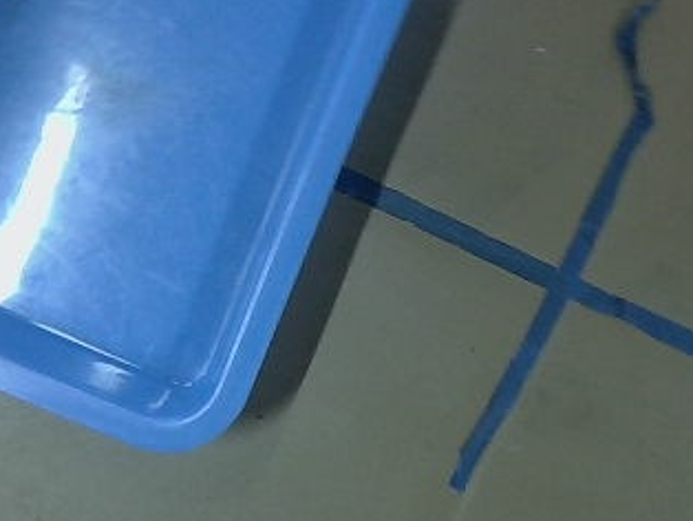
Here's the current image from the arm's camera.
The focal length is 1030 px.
**What is the distance between the camera and the spot at pixel (171, 27), in cm? A rough figure will do.**
45 centimetres

**How much distance lies between the spot at pixel (14, 51) and the spot at pixel (608, 104), point to point, in cm? A rough figure will do.**
25 centimetres

**How far does the camera sit from the spot at pixel (224, 78), in cm? A rough figure will do.**
44 centimetres

**What is the distance between the camera and the spot at pixel (416, 252), in cm? A rough figure will do.**
44 centimetres

**Depth estimate for the spot at pixel (248, 12), please. Give it in cm. A rough figure will do.**
44 centimetres

**Along the viewing direction, how far away is the spot at pixel (608, 104), in cm? A rough figure will do.**
42 centimetres

**Where along the depth axis is the spot at pixel (120, 3), counting from the camera, in cm? A rough figure will do.**
45 centimetres

